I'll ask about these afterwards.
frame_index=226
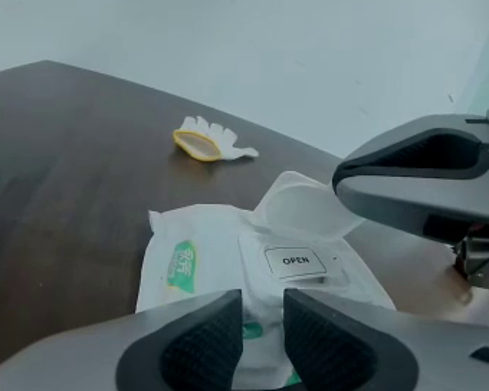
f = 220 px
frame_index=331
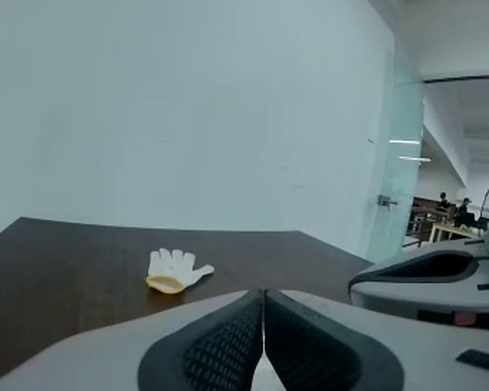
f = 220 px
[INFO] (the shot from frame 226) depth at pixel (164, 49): 0.539 metres.
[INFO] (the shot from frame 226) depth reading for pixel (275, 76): 0.676 metres.
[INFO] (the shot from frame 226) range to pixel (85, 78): 0.437 metres.
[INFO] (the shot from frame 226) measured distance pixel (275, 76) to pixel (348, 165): 0.669 metres.
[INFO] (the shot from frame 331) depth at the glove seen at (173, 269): 0.517 metres.
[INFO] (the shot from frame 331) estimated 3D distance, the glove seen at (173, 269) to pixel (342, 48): 1.573 metres.
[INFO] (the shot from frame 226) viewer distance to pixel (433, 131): 0.107 metres.
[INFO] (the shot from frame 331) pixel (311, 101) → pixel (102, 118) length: 1.004 metres.
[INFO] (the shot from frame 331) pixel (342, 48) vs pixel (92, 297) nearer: Pixel (92, 297).
